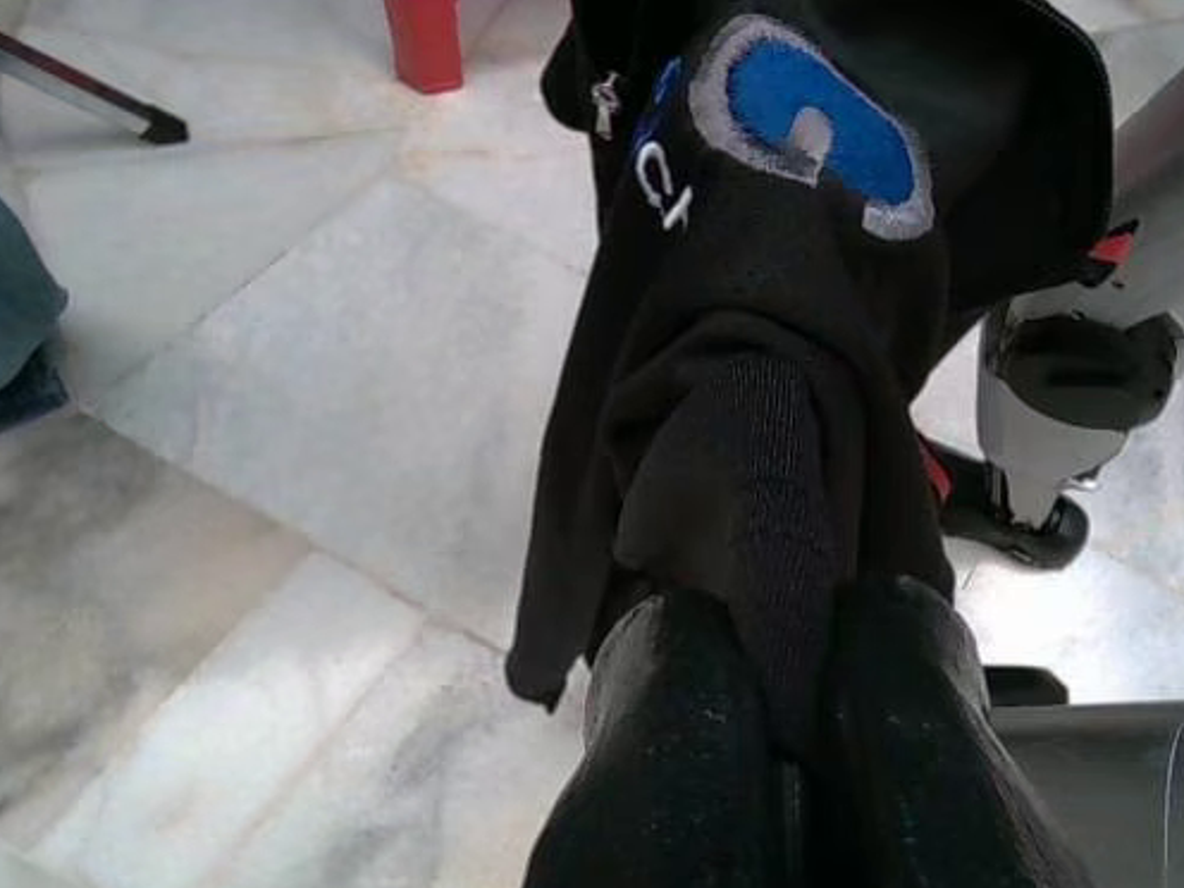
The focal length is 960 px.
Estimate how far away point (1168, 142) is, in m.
0.332
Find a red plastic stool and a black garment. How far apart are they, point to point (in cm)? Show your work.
Red plastic stool: at (428, 44), depth ≈ 80.8 cm
Black garment: at (729, 452), depth ≈ 9.6 cm
Difference across the image ≈ 49.4 cm
Depth difference = 80.8 − 9.6 = 71.2 cm
Total distance = √(difference across the image² + depth difference²) = √(49.4² + 71.2²) = 86.7 cm
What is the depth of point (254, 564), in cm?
73.3
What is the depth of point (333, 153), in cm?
82.8
